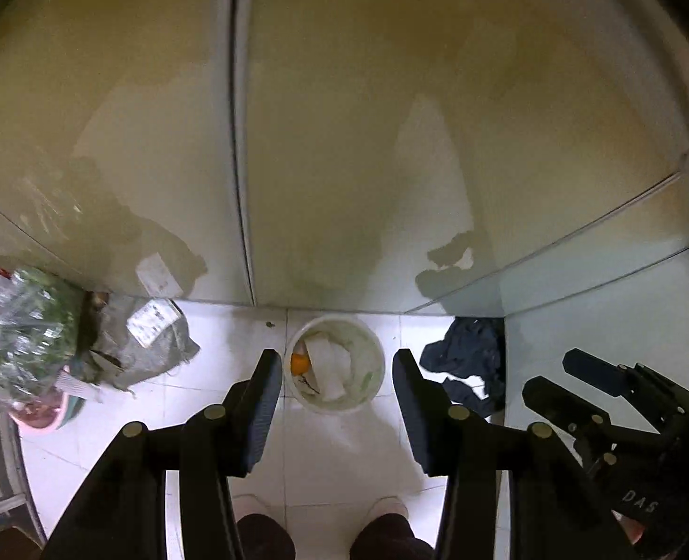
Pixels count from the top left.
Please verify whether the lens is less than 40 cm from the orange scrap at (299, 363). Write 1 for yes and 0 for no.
0
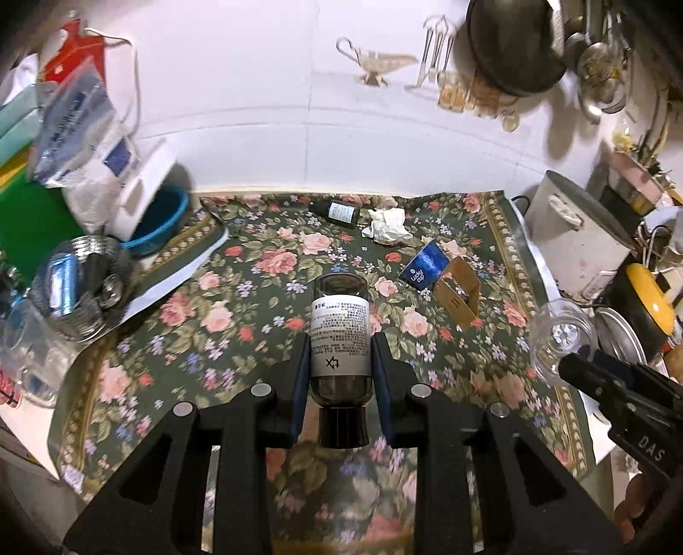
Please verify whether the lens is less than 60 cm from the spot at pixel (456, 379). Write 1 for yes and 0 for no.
1
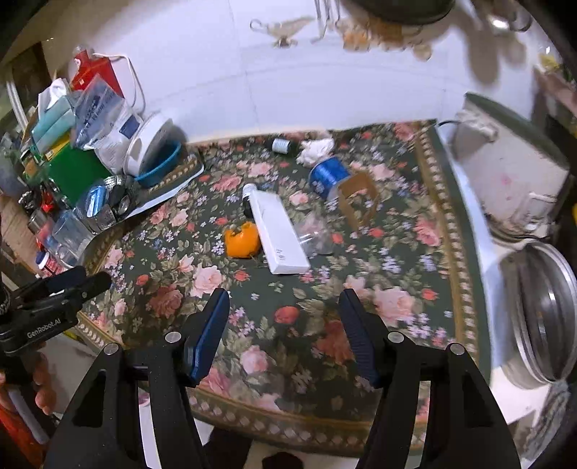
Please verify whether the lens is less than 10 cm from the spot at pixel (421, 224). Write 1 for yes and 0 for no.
0
